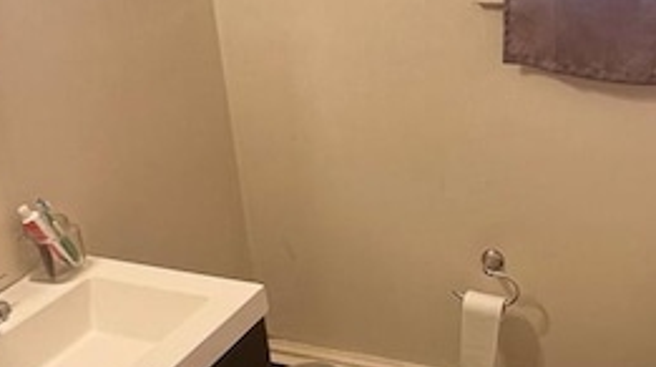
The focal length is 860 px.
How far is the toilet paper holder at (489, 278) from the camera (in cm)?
217.4
